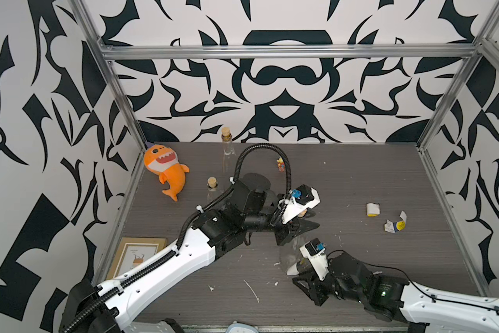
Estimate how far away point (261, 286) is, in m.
0.868
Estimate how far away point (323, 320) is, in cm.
81.1
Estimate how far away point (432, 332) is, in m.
0.639
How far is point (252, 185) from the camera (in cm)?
55.3
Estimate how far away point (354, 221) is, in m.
1.004
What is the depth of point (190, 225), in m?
0.537
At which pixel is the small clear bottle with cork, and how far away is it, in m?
(212, 182), 0.765 m
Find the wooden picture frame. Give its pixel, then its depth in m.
(130, 251), 0.923 m
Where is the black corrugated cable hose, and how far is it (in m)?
(150, 266), 0.453 m
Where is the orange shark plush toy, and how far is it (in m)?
(169, 171), 1.061 m
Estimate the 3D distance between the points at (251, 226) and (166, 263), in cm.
18.3
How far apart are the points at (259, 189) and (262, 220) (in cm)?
8.1
